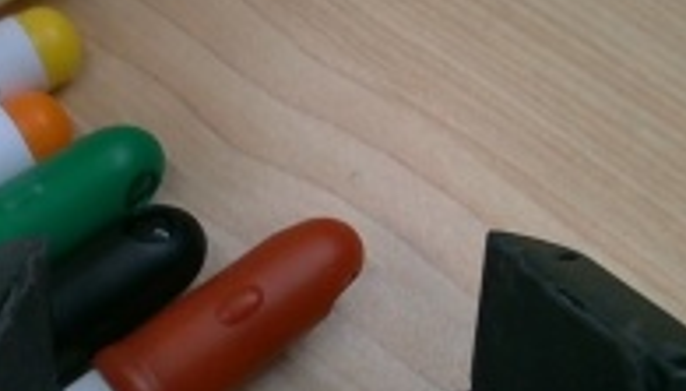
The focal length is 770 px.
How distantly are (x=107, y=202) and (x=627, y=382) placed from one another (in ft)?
0.26

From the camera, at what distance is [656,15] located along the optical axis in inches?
7.25

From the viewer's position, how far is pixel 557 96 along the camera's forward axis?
168 millimetres

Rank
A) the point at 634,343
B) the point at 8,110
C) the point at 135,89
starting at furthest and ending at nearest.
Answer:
the point at 135,89, the point at 8,110, the point at 634,343

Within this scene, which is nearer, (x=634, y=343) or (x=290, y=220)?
(x=634, y=343)

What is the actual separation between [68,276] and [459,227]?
0.240 feet

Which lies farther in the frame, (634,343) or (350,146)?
(350,146)

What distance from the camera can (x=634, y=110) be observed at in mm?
171

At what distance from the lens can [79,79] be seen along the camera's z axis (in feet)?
0.48

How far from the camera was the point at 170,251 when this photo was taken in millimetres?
119

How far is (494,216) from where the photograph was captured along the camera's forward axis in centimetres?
15.2

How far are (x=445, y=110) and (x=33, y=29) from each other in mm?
81

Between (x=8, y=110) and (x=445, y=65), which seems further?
(x=445, y=65)

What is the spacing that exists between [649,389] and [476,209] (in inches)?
3.18

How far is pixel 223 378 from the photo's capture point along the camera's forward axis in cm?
11.3

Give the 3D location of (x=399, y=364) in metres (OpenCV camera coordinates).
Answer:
(0.009, 0.029, 0.134)

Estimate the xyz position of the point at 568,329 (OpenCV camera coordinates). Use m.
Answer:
(0.022, 0.014, 0.083)

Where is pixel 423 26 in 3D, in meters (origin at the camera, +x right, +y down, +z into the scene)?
(0.016, -0.035, 0.169)

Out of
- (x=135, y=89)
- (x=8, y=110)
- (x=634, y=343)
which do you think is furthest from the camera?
(x=135, y=89)

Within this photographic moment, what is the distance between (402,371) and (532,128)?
59 mm

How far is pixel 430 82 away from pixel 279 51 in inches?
1.24

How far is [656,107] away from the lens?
0.565 ft

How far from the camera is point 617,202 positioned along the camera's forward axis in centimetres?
15.9
